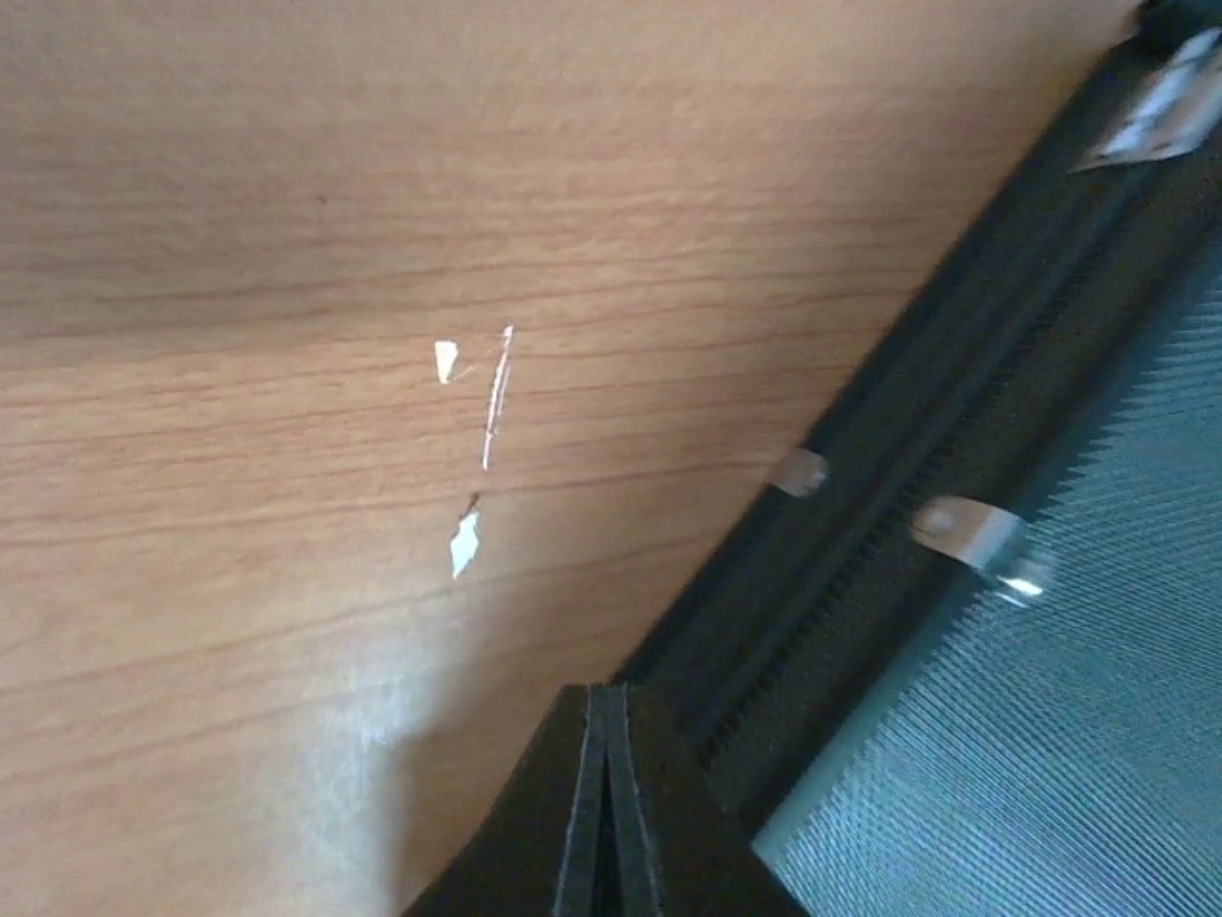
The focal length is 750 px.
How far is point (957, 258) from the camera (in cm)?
17.9
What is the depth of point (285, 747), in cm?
15.3
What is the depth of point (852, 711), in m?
0.13
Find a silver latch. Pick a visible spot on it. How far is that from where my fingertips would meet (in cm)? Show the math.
Where the fingertips would meet: at (609, 731), depth: about 9.5 cm
Silver latch: at (978, 533), depth: about 12.8 cm
Forward = object depth - fingertip depth = 12.8 - 9.5 = 3.3 cm
Right of the fingertips: about 6.4 cm
Down from the fingertips: about -2.2 cm
Distance = sqrt(forward^2 + right^2 + down^2) = sqrt(3.3^2 + 6.4^2 + (-2.2)^2) = 7.5 cm
